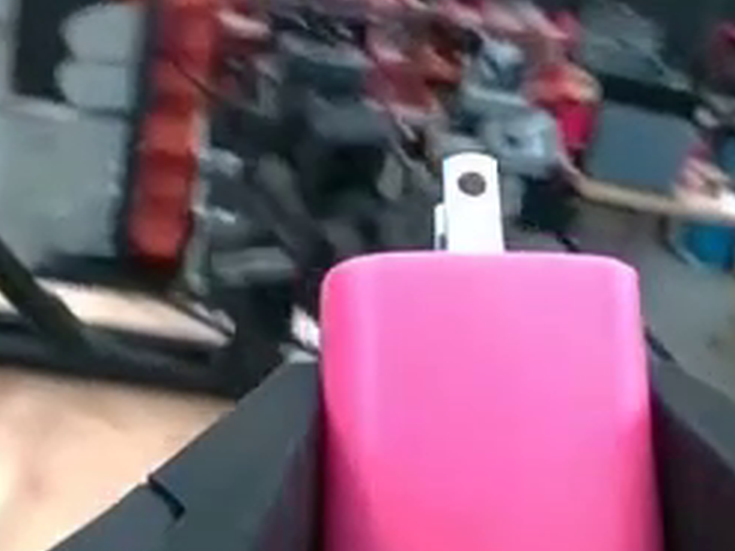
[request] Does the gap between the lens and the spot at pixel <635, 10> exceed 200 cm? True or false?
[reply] True.
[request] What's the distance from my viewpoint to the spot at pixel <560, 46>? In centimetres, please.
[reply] Roughly 213.9 cm from the viewpoint.
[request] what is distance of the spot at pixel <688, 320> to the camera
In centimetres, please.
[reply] I'd say 332.0 cm.
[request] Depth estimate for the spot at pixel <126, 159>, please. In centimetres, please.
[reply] Somewhere near 250.8 cm.
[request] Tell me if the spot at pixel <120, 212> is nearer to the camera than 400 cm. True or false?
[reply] True.
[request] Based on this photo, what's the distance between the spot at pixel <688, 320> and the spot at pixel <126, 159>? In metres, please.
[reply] 1.965 m
